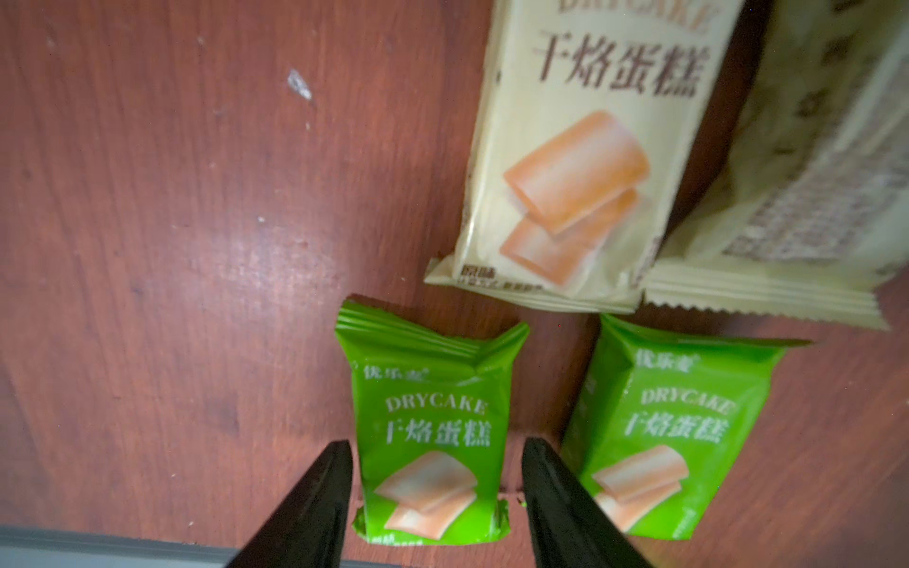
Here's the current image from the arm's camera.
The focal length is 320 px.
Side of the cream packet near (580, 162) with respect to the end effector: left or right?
It's right for the cream packet near (580, 162).
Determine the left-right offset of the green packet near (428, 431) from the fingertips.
0.5 centimeters left or so.
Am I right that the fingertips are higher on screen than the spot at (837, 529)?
Yes.
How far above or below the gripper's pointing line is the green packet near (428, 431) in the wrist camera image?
A correction of 1.5 centimeters up.
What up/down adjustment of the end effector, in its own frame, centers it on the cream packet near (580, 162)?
Move 8.0 centimeters up.
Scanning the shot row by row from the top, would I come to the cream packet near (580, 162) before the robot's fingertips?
Yes.
